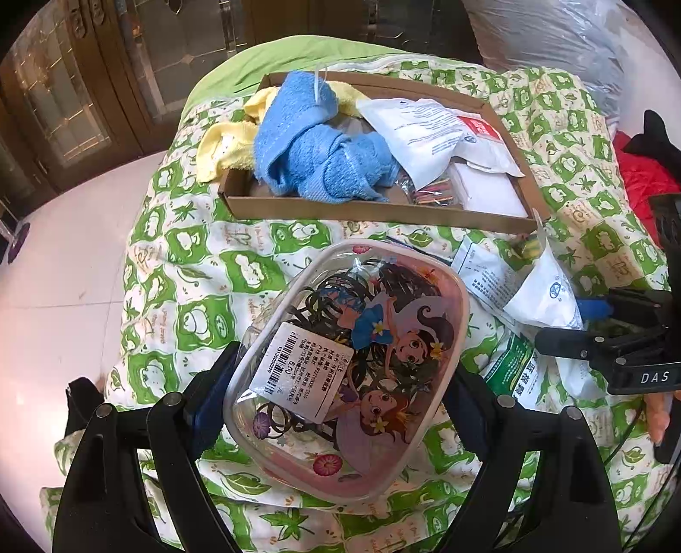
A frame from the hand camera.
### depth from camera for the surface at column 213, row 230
18.3 cm

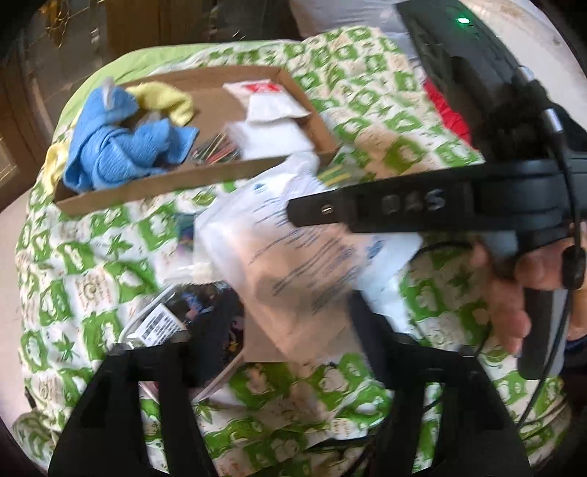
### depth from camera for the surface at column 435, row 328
16.1 cm

